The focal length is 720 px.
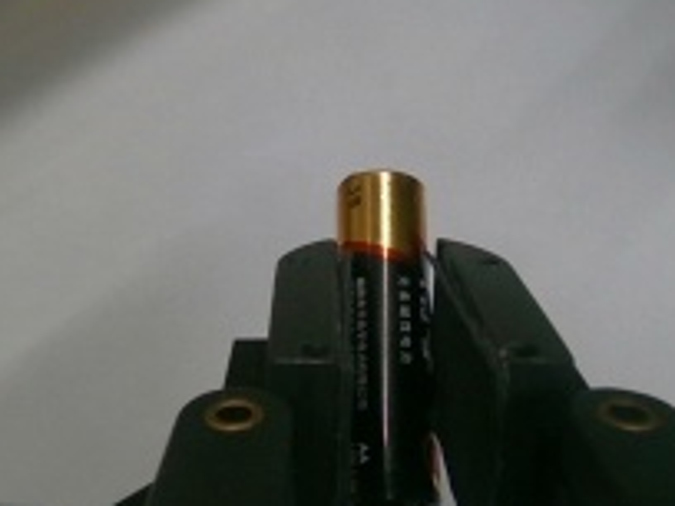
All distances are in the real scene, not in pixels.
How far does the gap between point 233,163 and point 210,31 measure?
0.162ft

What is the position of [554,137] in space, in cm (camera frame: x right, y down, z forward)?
(6.2, -3.3, 20.7)

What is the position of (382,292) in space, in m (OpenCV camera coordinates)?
(0.006, 0.005, 0.095)

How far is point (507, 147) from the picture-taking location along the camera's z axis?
204 millimetres

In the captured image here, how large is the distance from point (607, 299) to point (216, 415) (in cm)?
13.7

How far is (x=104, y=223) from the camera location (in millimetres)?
176

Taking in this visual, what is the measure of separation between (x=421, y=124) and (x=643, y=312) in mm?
77

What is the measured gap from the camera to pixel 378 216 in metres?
0.098

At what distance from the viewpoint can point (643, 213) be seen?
197 mm

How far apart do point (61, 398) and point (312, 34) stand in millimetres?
128

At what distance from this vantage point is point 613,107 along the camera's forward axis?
216 millimetres

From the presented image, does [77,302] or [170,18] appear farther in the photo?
[170,18]

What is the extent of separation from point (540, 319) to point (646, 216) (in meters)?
0.128

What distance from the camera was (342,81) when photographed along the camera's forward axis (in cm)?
20.9

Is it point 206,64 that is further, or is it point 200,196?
point 206,64

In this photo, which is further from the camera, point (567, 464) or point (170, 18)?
point (170, 18)

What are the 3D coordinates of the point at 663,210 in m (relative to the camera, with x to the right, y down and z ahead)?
(0.089, -0.012, 0.198)

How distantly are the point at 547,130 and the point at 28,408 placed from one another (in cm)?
15.5

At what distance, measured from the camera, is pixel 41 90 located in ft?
0.637

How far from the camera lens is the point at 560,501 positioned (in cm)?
7.4

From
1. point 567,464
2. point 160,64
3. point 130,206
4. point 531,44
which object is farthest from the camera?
point 531,44

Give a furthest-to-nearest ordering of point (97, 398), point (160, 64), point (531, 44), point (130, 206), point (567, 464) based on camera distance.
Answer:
point (531, 44) > point (160, 64) > point (130, 206) > point (97, 398) > point (567, 464)

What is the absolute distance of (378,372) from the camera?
9.2cm
